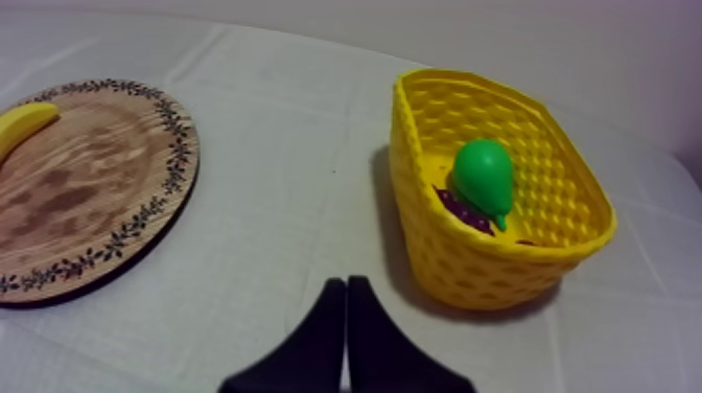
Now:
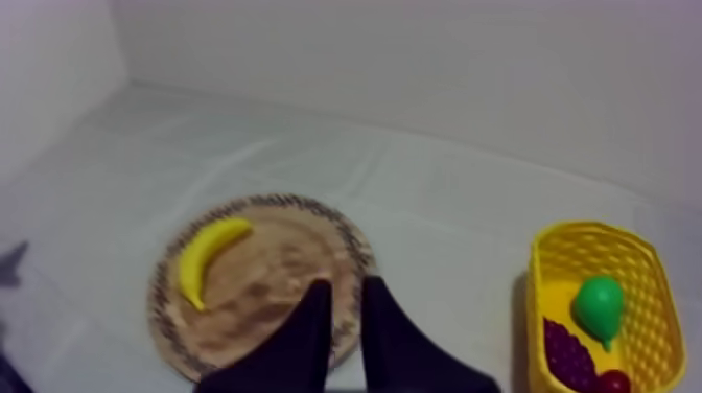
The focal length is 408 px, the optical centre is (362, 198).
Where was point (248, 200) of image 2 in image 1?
[59, 88]
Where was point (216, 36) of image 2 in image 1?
out of view
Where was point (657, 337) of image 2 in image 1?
[565, 201]
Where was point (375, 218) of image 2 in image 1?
[201, 97]
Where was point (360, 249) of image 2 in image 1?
[179, 122]
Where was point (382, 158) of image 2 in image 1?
[214, 46]
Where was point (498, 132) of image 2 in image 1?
[346, 21]
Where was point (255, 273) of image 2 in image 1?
[56, 160]
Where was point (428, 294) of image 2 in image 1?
[264, 167]
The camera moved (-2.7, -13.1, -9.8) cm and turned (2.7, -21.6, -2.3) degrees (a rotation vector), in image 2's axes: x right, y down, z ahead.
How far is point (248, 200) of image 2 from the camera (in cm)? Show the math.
In image 1: (59, 88)
Lens distortion: too large to triangulate
Depth ≈ 60.4 cm
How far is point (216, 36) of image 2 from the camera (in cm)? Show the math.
In image 1: out of view, so can't triangulate
Depth ≈ 75.4 cm
